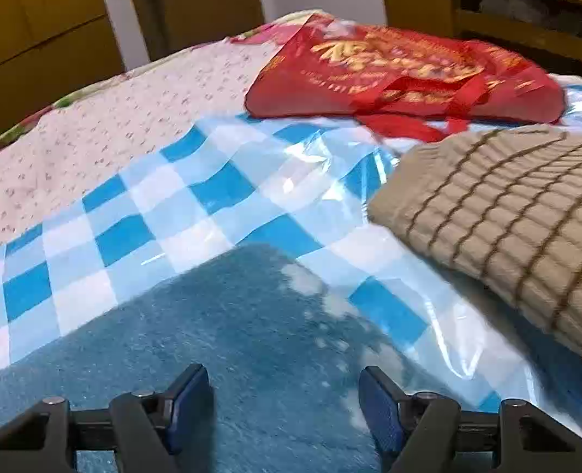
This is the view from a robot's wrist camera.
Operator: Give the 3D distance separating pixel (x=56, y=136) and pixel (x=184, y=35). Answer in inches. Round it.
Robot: about 82 inches
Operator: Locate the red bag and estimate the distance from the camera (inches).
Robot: (x=399, y=70), 20 inches
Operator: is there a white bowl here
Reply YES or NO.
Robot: NO
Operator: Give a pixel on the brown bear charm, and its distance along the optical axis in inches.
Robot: I can't answer that: there isn't a brown bear charm in the photo.
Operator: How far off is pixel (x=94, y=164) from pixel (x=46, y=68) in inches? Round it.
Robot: about 63 inches
